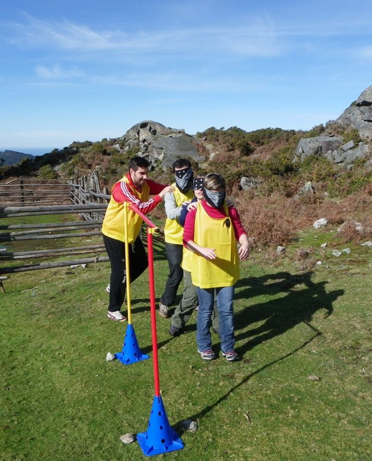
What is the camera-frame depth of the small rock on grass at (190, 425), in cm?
303.7
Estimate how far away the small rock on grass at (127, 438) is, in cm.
291.6
